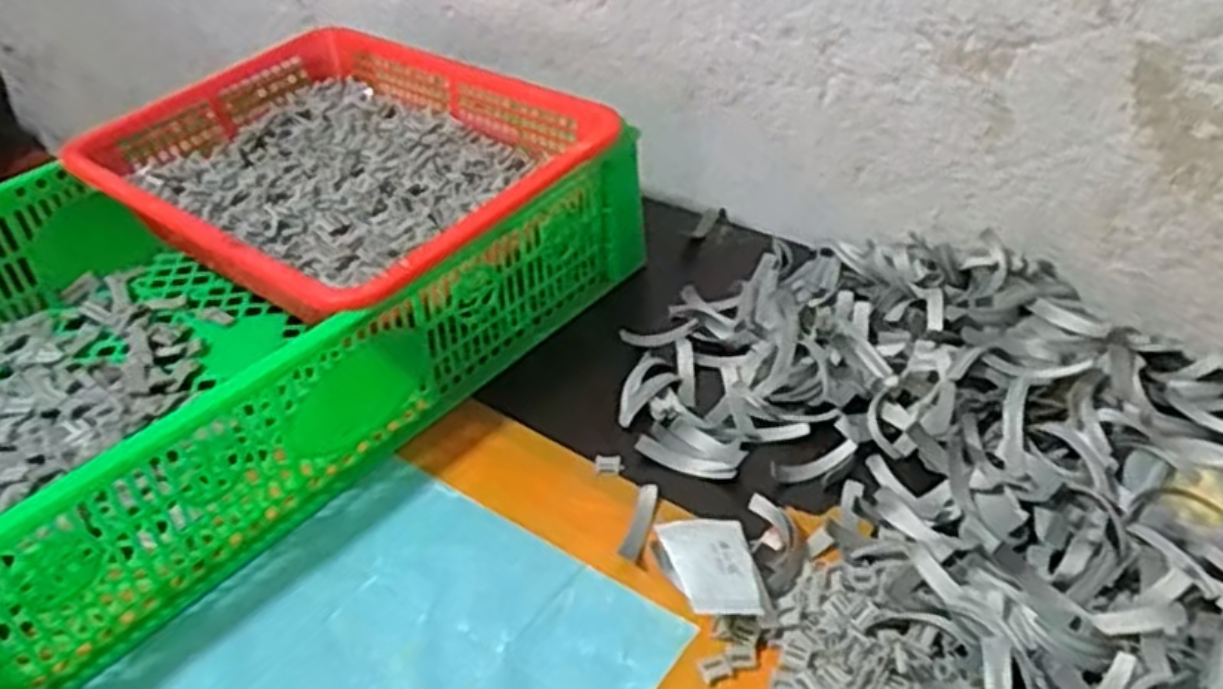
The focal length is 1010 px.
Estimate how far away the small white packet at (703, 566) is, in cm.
45.4
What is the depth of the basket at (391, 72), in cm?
64.4
